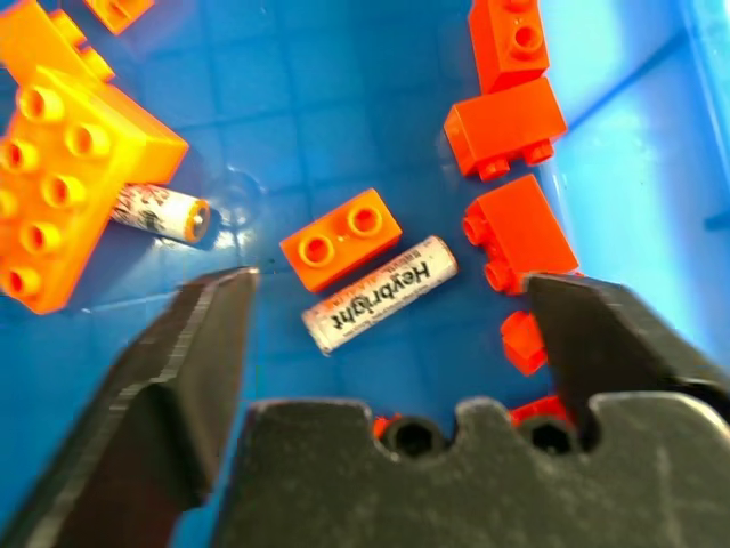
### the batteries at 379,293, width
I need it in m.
roughly 0.013 m

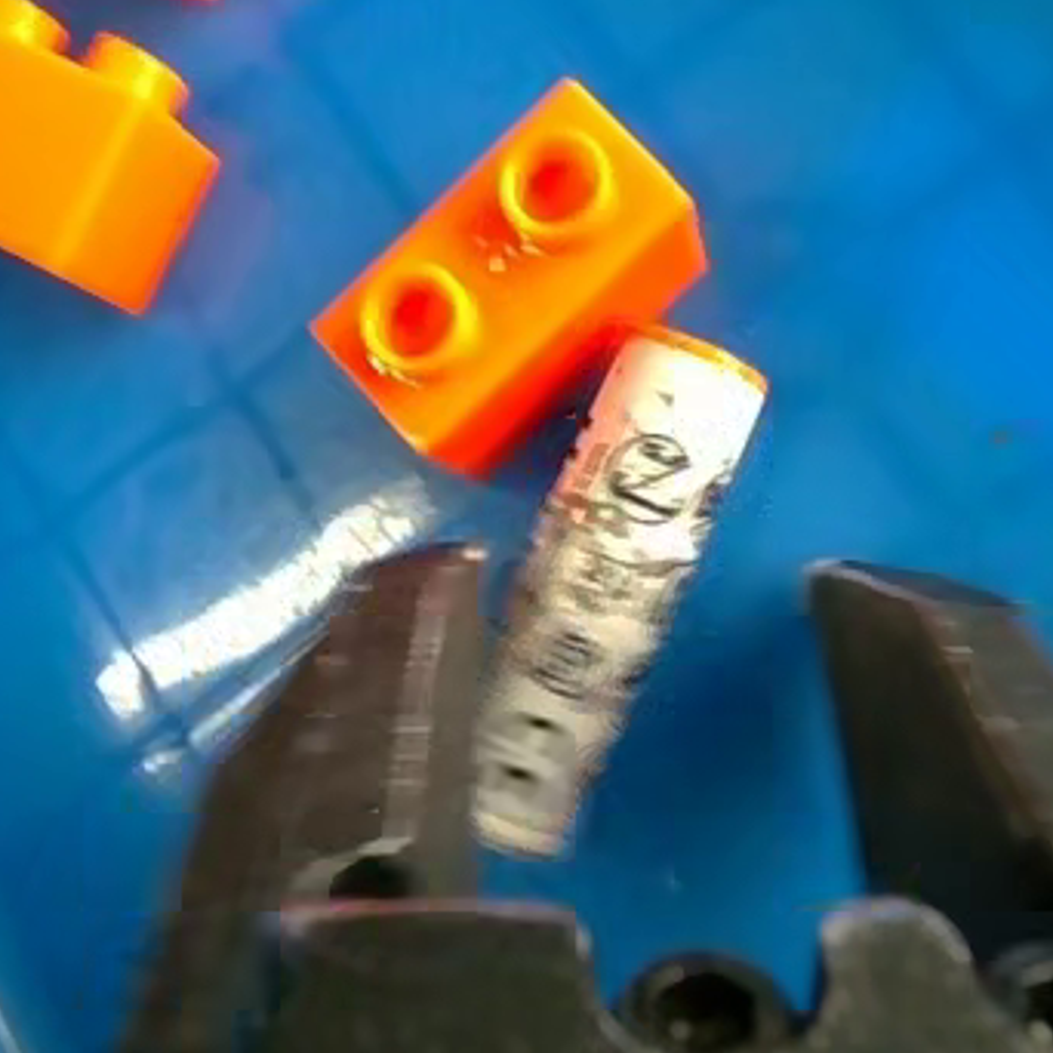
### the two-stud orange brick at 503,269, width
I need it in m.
roughly 0.020 m

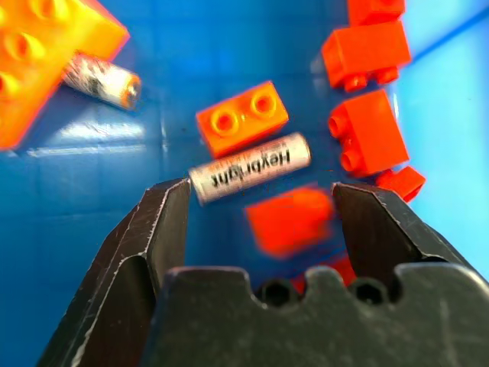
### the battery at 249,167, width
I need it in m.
roughly 0.014 m

